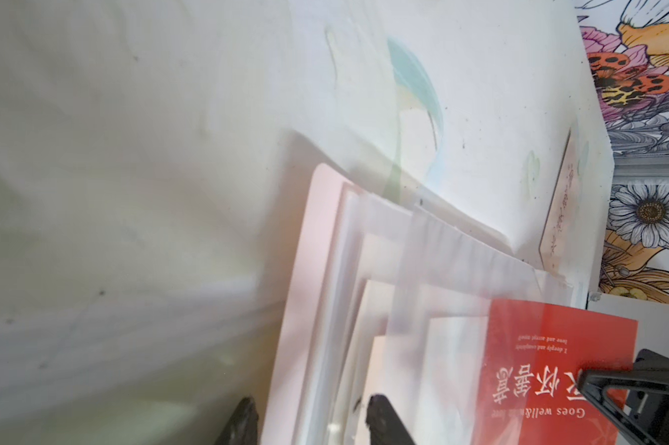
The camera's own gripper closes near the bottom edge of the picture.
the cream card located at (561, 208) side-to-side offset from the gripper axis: right 26.1 centimetres
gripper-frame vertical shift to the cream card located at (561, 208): down 5.6 centimetres
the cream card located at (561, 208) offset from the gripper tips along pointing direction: 26.6 centimetres
